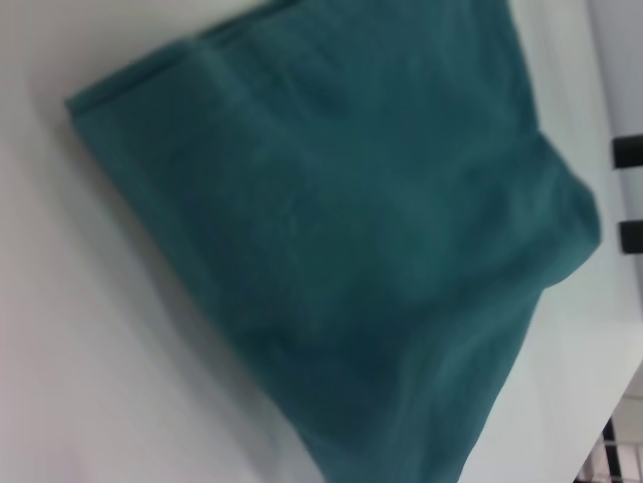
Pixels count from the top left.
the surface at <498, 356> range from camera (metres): 0.292
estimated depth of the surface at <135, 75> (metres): 0.180
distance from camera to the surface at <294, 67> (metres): 0.229
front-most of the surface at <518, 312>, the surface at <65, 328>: surface at <65, 328>
